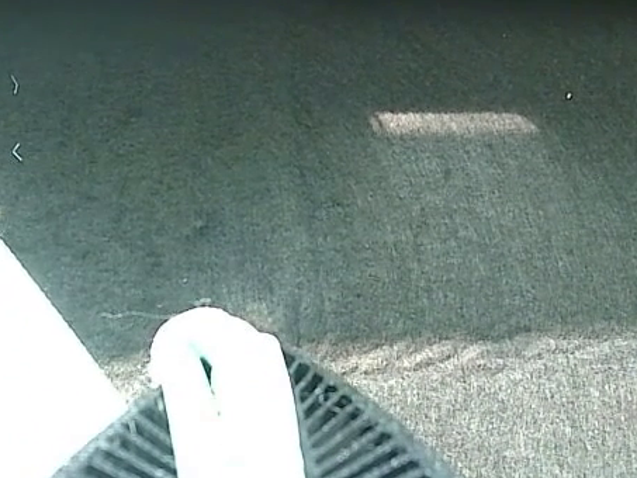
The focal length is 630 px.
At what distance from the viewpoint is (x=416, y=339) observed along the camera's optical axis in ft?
0.787

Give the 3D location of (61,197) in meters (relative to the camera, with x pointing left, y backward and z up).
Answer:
(0.102, -0.251, 0.016)

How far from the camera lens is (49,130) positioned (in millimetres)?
269

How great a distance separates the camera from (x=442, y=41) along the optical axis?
33.9 cm

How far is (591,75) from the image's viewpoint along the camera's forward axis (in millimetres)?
344

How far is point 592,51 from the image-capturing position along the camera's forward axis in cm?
35.6

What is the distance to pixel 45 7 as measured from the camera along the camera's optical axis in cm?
30.8

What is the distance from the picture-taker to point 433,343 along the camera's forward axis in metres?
0.240

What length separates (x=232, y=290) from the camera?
0.239 m

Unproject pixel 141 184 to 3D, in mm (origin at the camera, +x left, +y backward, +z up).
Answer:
(73, -260, 22)

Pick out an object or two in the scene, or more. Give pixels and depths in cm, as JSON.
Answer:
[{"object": "pale strip", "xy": [231, 468], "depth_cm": 9.4}]

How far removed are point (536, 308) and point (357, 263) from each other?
0.243 ft

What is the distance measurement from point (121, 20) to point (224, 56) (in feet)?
0.174

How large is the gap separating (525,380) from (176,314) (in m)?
0.132

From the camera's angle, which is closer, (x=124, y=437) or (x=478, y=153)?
(x=124, y=437)

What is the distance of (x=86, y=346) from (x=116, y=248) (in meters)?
0.041

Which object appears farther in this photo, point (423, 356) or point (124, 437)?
point (423, 356)
